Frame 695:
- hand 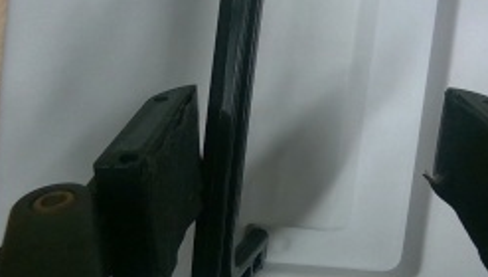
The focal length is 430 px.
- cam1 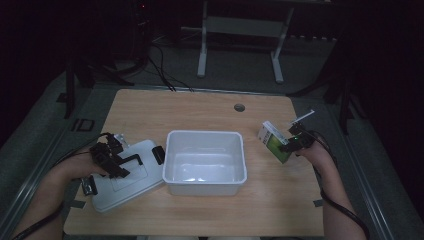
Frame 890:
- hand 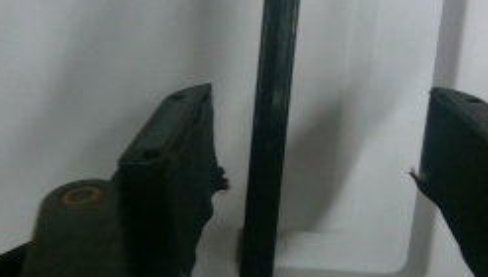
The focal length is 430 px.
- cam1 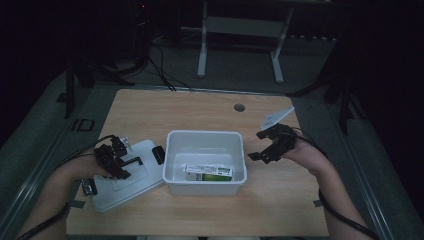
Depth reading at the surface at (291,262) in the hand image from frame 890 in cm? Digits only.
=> 14.6
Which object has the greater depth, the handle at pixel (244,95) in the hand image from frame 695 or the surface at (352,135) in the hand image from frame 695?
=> surface at (352,135) in the hand image from frame 695
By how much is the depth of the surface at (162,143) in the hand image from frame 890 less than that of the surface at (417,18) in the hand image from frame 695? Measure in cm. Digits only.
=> 6.5
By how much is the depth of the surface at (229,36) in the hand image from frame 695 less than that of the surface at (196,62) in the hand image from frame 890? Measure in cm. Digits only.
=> 5.0
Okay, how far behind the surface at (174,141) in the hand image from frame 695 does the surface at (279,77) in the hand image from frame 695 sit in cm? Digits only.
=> 6.6
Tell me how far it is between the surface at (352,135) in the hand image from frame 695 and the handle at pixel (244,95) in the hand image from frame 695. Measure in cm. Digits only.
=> 7.0
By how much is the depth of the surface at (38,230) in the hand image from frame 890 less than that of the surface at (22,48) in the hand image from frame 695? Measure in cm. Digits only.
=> 8.1
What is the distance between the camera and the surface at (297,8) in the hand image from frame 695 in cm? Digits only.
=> 14.4
